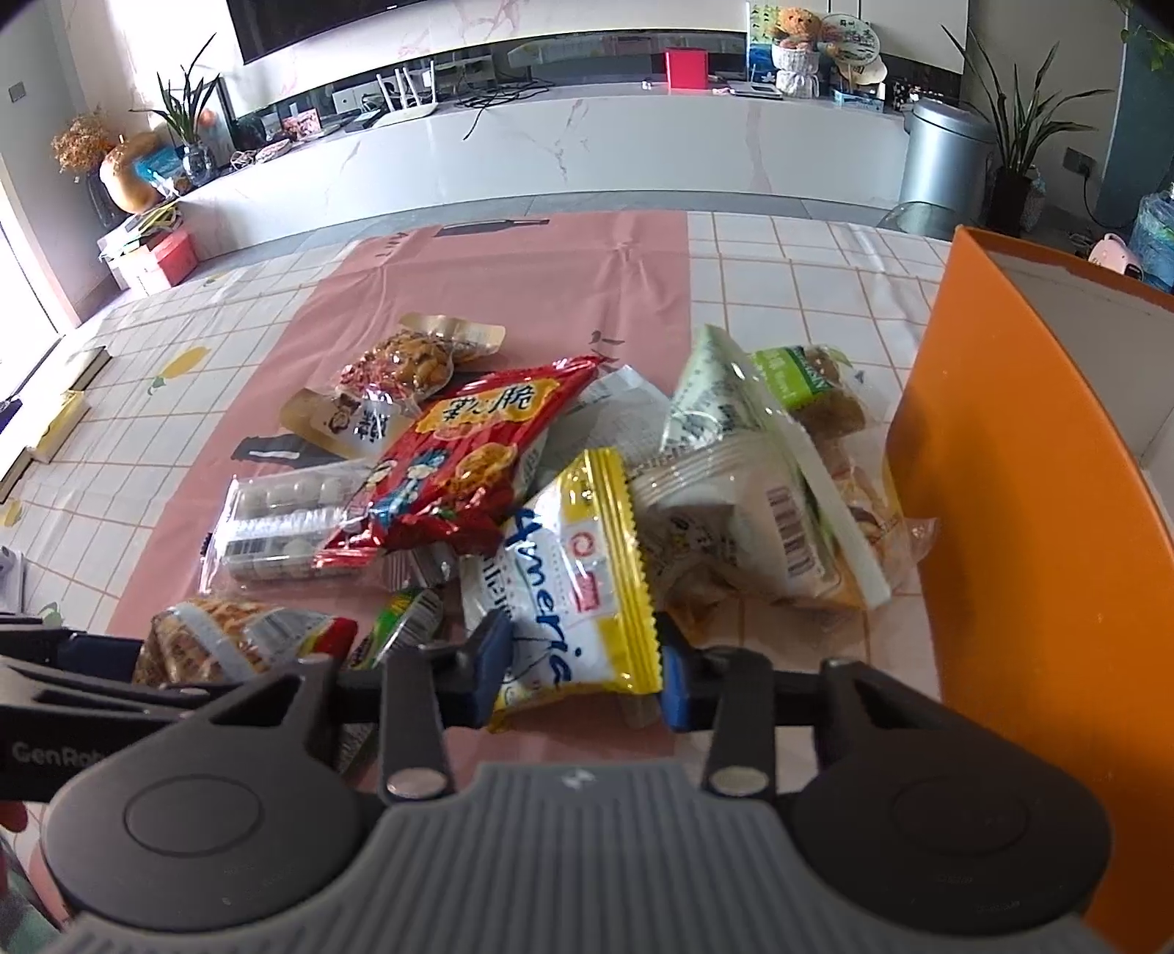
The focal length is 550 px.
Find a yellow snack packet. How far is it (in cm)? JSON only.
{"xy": [564, 574], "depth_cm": 14.9}
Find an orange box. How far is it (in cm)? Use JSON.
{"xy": [1033, 435], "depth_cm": 11.8}
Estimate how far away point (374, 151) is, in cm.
137.7
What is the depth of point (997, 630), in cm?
13.4
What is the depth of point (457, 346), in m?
0.293
